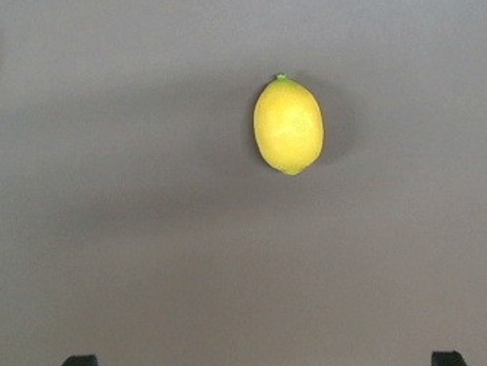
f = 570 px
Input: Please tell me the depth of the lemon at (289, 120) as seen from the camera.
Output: 49.9 centimetres
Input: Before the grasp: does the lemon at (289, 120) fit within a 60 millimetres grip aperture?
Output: no
